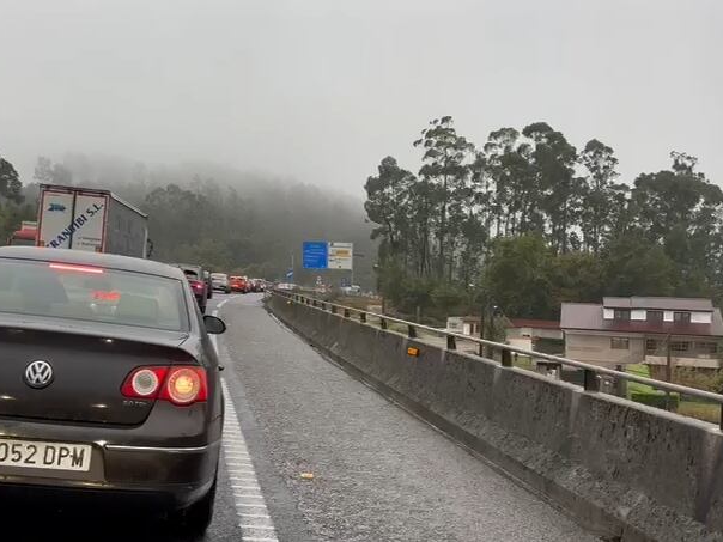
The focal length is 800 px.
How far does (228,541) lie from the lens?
4.28m

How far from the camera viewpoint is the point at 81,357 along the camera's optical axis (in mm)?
3631

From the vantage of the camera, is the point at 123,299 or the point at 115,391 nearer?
the point at 115,391

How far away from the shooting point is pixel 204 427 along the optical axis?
3.82 m

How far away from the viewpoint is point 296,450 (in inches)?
271

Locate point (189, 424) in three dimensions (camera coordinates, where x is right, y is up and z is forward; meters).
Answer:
(-0.81, -0.73, 3.75)

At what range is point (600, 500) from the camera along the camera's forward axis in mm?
5191

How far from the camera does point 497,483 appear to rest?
623cm

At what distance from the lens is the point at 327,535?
455 cm

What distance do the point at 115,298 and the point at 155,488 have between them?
133 centimetres

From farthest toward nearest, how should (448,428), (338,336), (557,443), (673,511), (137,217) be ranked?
(137,217), (338,336), (448,428), (557,443), (673,511)

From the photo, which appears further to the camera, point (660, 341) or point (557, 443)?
point (660, 341)

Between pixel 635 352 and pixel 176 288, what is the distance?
6014cm

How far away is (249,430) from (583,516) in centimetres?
347

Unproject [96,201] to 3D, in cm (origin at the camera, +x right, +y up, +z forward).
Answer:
(-672, 176, 1993)

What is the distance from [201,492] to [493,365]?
175 inches

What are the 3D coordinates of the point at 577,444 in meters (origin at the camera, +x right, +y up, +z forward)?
(1.53, -1.23, 5.77)

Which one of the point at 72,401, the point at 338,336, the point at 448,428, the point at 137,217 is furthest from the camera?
the point at 137,217

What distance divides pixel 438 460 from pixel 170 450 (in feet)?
12.3

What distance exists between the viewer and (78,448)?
3.52 meters

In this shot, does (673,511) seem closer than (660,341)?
Yes

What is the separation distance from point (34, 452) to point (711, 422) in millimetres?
3606

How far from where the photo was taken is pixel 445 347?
9584 mm
